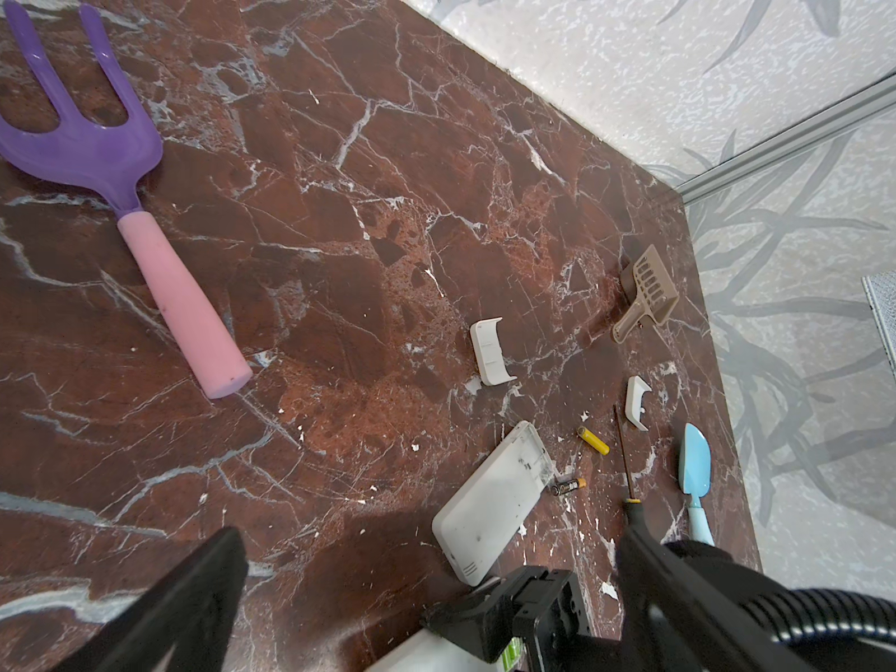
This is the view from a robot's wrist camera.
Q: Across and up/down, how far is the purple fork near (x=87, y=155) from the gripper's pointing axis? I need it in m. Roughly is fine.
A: 0.18 metres left and 0.08 metres up
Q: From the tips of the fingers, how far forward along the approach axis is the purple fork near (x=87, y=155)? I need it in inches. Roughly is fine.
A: ~6 inches
